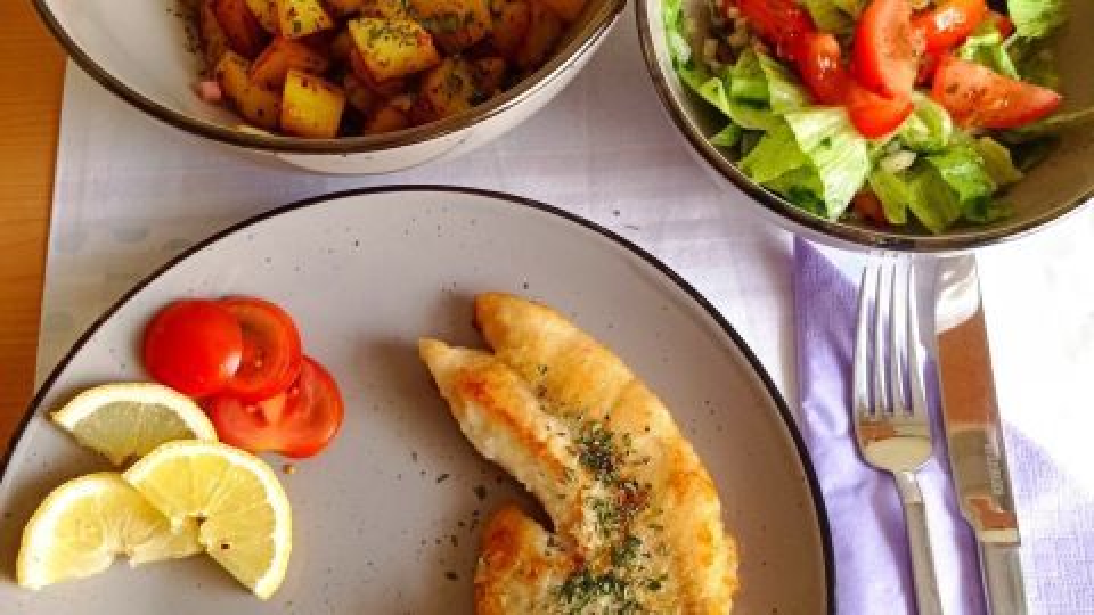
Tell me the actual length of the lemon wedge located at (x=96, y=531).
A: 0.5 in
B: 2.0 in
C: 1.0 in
B
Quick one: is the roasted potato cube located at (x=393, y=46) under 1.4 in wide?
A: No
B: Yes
B
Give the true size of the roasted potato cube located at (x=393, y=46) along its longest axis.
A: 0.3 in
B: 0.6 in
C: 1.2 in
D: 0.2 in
C
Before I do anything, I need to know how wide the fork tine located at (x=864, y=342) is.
0.2 in
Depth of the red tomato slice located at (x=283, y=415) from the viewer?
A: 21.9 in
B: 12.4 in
A
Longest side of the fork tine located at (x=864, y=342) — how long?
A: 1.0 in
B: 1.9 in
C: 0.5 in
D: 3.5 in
B
